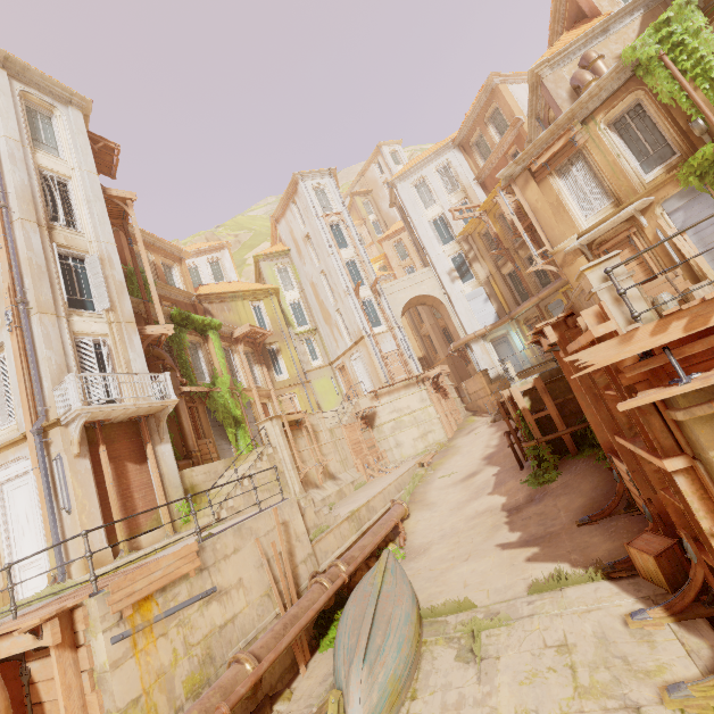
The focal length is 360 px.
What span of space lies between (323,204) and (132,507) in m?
28.2

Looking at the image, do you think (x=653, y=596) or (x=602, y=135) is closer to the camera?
(x=653, y=596)

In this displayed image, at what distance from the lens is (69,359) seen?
1247 cm

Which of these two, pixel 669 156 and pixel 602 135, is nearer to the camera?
pixel 669 156

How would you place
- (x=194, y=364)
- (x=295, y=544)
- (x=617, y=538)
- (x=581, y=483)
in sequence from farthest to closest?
(x=194, y=364) → (x=581, y=483) → (x=295, y=544) → (x=617, y=538)

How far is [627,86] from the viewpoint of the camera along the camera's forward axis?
13422 millimetres

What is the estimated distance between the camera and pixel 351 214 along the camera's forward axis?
60292mm

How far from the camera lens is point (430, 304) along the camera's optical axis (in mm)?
33257

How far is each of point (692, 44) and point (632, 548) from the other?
1549 cm

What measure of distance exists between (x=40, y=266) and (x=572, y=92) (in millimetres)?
23059

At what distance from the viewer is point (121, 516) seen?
11.8 metres

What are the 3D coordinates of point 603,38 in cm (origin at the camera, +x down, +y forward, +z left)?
(-1432, 1627, -1103)

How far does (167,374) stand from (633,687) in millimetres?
14534

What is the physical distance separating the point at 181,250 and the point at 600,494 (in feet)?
95.6

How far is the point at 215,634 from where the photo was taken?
683 cm

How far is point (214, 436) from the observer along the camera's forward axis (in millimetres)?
20043

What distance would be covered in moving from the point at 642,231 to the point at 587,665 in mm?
14477

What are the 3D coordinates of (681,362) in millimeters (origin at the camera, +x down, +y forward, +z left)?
(56, 4266, -3815)

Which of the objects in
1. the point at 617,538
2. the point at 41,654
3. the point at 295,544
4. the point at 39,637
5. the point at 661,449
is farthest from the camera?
the point at 295,544

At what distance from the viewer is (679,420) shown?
13.9 ft

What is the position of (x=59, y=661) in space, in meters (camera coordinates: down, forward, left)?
(4.41, 5.30, 4.32)

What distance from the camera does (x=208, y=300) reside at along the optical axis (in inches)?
1080

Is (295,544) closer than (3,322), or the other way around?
(295,544)
